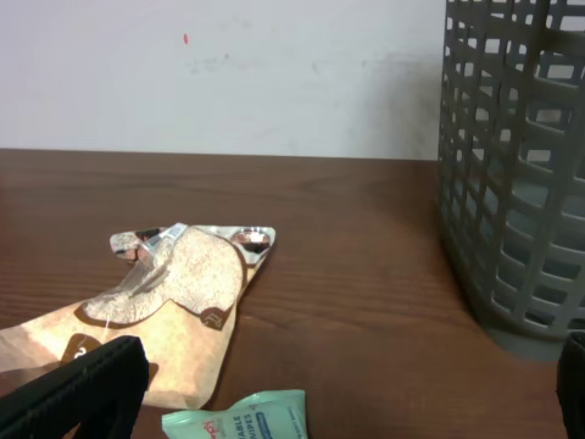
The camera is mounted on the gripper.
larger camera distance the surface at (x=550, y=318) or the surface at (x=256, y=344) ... The surface at (x=256, y=344)
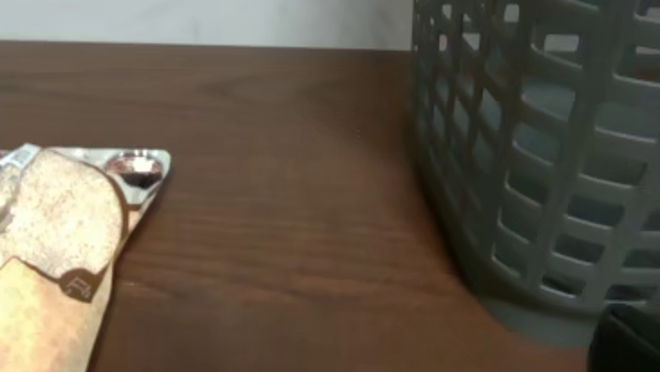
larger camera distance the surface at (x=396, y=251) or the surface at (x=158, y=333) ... The surface at (x=396, y=251)
